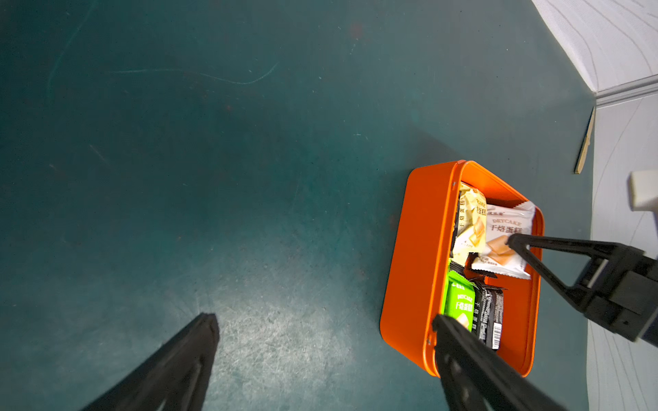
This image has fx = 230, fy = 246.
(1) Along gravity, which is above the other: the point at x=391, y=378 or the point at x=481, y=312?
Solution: the point at x=481, y=312
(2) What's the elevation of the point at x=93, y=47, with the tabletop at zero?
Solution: approximately 0.0 inches
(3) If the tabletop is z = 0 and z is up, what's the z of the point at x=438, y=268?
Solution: approximately 1.9 inches
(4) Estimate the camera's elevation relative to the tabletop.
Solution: approximately 7.1 inches
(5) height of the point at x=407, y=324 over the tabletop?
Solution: approximately 1.2 inches
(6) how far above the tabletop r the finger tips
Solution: approximately 3.7 inches
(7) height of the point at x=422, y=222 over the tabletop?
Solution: approximately 1.1 inches
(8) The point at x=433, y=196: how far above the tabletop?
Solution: approximately 1.3 inches
